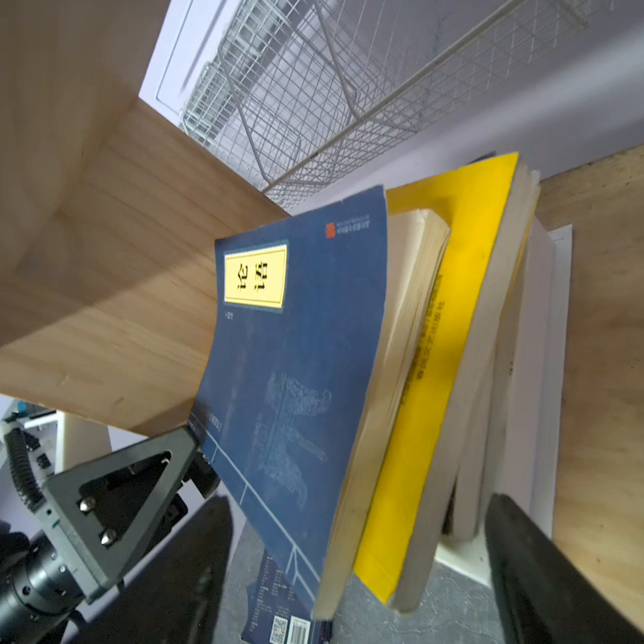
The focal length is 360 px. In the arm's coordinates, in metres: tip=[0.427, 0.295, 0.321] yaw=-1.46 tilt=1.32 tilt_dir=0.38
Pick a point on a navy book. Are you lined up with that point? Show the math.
Navy book: at (299, 345)
Going straight down, the gripper lands at: (415, 534)
Error right in the picture ≈ -0.035 m
Error up in the picture ≈ 0.072 m
Picture right, in the arm's axes = (cos(yaw), sin(yaw)) = (cos(-1.46), sin(-1.46)) = (0.111, -0.994)
Picture up, in the arm's axes = (-sin(yaw), cos(yaw)) = (0.994, 0.111)
Move = error right × picture right + error up × picture up = -0.035 × (0.111, -0.994) + 0.072 × (0.994, 0.111) = (0.068, 0.043) m
Goal = tip + move = (0.427, 0.295) + (0.068, 0.043) = (0.495, 0.338) m
Distance to move = √(0.068² + 0.043²) = 0.080 m
Lined up (within 0.02 m)? 0.080 ≥ 0.02, so no
